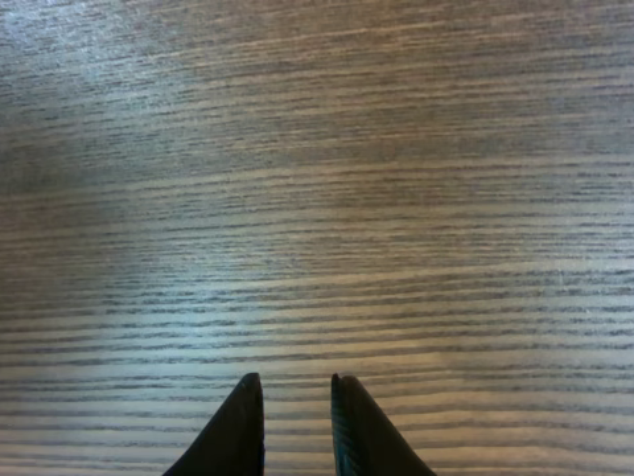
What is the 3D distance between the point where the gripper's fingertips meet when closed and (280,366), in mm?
55

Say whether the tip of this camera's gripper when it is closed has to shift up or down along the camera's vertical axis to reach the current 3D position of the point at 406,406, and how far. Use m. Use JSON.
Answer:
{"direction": "down", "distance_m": 0.024}

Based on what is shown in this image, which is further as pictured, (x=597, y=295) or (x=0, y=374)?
(x=0, y=374)

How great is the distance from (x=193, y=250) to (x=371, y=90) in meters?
0.07

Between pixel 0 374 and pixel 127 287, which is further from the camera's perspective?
pixel 0 374

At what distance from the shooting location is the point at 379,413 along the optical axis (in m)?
0.07

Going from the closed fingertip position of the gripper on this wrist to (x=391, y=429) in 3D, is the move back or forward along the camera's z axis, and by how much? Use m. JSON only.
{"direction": "back", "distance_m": 0.026}

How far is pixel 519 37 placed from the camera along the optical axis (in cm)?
10.0

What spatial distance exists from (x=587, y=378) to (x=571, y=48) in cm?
9.8

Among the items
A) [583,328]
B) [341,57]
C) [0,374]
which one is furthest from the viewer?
[0,374]

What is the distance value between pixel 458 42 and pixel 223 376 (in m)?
0.13

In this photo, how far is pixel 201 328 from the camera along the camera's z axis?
146 mm

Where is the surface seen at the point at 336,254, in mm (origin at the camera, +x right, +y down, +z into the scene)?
(6, 5, 128)

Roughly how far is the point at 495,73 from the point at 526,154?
0.072 feet

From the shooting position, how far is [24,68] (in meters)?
0.12

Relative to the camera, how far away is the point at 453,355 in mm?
138

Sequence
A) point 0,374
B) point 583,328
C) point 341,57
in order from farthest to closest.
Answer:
point 0,374, point 583,328, point 341,57

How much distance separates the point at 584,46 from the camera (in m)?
0.10

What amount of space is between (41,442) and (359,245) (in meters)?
0.17

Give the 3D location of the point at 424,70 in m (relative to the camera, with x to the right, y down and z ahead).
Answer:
(0.026, -0.041, 0.105)

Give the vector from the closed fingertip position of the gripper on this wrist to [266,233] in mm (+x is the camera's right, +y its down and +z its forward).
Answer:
(-13, -36, 33)

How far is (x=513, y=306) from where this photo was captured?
12.8cm

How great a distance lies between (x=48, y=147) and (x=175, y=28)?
55mm

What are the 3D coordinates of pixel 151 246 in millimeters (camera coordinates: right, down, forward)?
(-53, 3, 135)

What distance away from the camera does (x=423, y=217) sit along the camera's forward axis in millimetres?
120

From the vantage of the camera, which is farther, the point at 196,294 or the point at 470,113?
the point at 196,294

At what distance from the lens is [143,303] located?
0.14 metres
